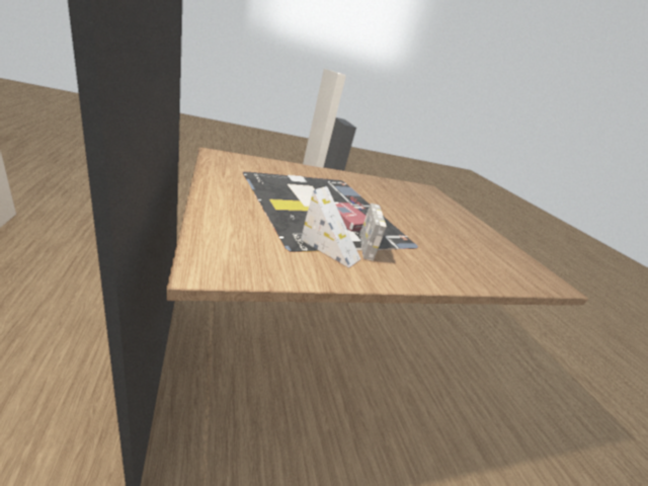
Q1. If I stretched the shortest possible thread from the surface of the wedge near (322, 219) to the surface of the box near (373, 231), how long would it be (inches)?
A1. 0.3

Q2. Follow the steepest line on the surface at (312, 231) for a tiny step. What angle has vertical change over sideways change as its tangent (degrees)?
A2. 90

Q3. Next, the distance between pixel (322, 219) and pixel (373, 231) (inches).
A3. 4.7

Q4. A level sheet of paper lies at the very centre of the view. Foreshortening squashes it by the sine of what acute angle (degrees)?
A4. 29

